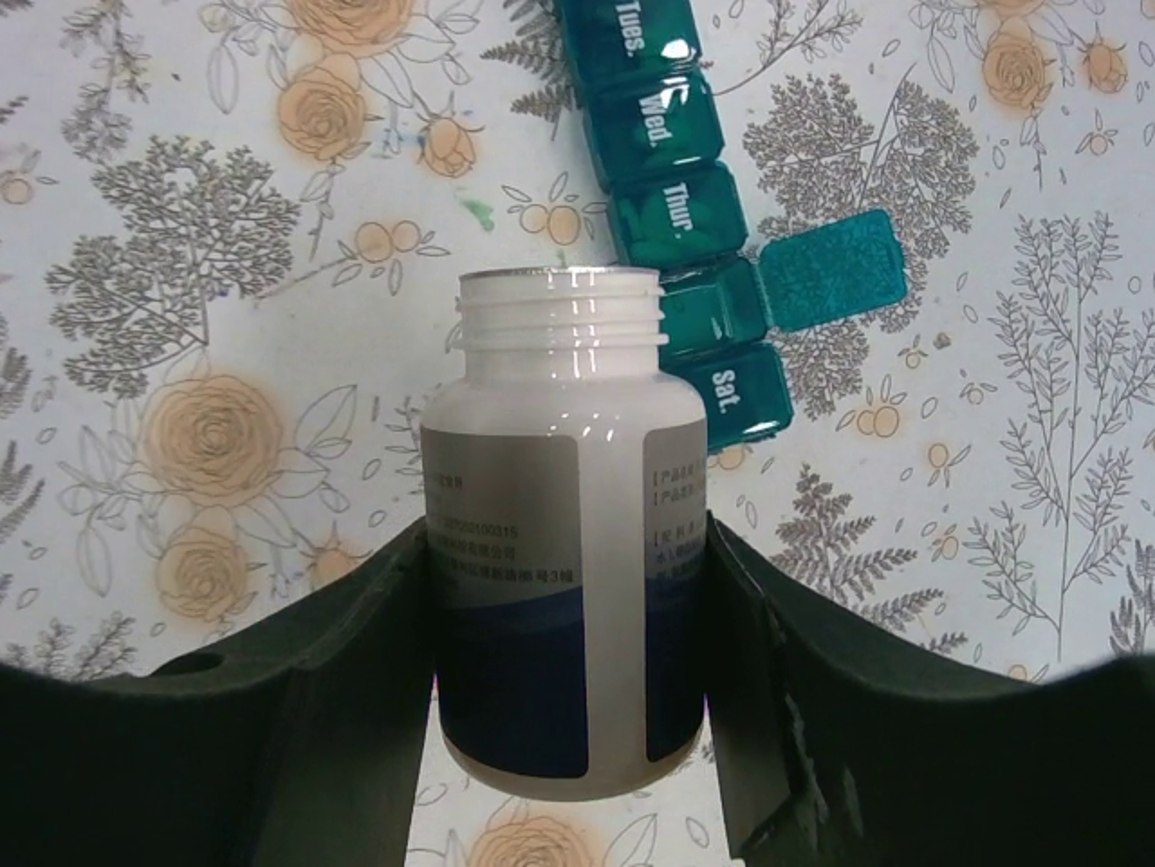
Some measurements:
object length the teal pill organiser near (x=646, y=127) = 1.6 inches
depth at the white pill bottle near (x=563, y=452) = 4.1 inches
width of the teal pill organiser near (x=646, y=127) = 1.1 inches
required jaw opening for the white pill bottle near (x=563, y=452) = 1.8 inches
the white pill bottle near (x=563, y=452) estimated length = 3.3 inches
